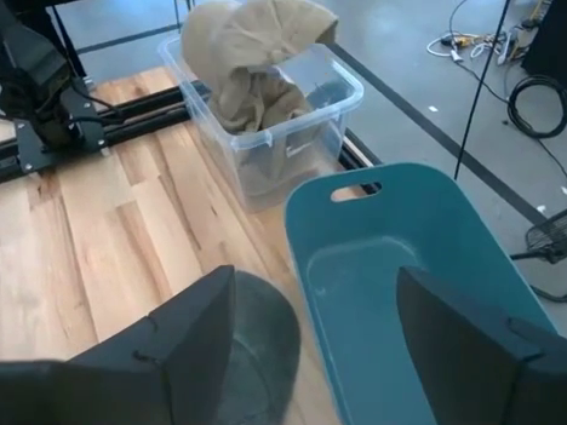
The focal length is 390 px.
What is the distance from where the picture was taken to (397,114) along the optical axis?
6.639ft

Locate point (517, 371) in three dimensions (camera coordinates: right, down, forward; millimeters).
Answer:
(36, 25, 60)

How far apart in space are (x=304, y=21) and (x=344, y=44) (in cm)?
221.3

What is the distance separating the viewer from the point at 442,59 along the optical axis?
2.329 m

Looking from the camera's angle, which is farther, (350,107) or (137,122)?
(137,122)

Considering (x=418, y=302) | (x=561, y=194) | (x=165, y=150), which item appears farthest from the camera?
(x=561, y=194)

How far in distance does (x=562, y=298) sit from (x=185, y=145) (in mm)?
1340

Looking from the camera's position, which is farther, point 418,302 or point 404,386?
point 404,386

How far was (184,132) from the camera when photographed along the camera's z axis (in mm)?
652

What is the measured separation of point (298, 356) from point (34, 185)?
1.520ft

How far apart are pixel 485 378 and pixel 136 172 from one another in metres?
0.594

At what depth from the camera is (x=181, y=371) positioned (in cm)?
6.3

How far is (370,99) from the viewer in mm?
2103

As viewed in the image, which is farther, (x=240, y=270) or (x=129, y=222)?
(x=129, y=222)

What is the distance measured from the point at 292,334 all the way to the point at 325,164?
243 millimetres

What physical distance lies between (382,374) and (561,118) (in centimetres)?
208.1

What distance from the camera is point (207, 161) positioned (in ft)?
1.993

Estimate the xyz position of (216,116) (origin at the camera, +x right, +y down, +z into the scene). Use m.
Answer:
(-0.078, -0.111, 0.460)

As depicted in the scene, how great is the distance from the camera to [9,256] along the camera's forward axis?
505mm

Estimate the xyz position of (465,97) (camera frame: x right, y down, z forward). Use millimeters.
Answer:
(976, -617, 2101)

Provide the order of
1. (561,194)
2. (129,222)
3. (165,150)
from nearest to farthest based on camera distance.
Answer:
(129,222) → (165,150) → (561,194)

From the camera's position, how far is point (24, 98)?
20.28 inches

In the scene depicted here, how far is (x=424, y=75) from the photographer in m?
2.238
